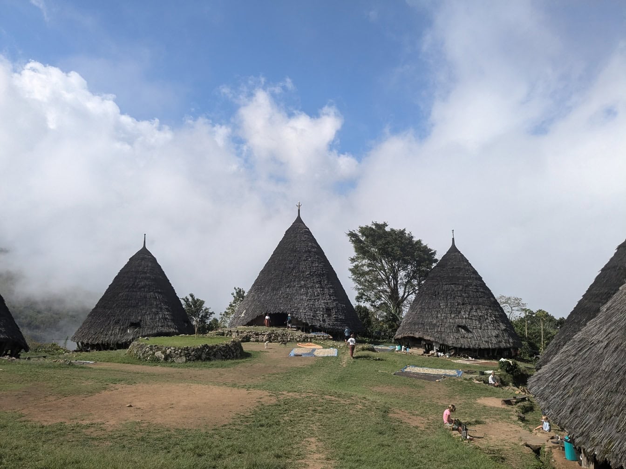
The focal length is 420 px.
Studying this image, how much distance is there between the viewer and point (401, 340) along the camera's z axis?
25875 millimetres

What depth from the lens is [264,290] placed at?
94.7ft

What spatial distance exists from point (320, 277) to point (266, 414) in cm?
1975

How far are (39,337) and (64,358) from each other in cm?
4453

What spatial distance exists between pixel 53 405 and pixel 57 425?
68.3 inches

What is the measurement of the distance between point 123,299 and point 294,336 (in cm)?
1116

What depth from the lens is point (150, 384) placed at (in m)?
12.6

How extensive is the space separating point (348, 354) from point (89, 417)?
13.2 metres

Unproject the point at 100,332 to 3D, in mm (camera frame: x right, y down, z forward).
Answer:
(-12464, 5747, 24797)

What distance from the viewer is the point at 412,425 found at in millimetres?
10391

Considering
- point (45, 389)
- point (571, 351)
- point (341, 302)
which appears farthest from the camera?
point (341, 302)

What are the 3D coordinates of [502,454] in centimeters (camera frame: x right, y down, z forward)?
(390, 454, 872)

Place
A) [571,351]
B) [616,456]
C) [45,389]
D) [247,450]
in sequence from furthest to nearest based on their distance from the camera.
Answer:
[45,389] → [571,351] → [247,450] → [616,456]

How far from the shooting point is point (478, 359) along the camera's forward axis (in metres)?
22.5

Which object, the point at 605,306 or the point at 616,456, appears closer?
the point at 616,456

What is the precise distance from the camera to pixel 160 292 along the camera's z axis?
28141mm

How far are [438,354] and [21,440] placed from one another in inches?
773

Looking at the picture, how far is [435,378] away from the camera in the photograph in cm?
1661

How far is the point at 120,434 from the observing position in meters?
8.12

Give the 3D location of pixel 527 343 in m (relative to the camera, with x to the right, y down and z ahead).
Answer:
(14.37, 7.30, 28.28)

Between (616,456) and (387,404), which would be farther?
(387,404)

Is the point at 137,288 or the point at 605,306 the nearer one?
the point at 605,306

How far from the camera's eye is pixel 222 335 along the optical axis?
25172 millimetres
